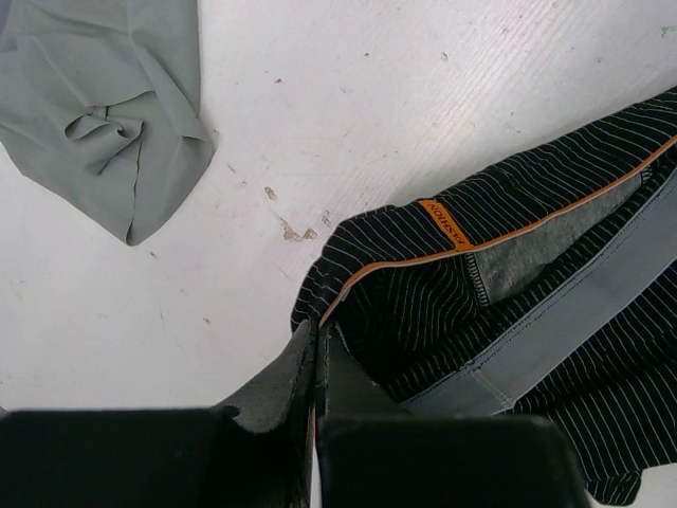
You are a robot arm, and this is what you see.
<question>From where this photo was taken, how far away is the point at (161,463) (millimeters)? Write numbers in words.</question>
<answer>thirty-one millimetres</answer>
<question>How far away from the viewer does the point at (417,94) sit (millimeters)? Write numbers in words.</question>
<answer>two hundred forty-three millimetres</answer>
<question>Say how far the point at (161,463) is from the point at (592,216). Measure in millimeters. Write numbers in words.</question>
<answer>two hundred fifty-four millimetres</answer>
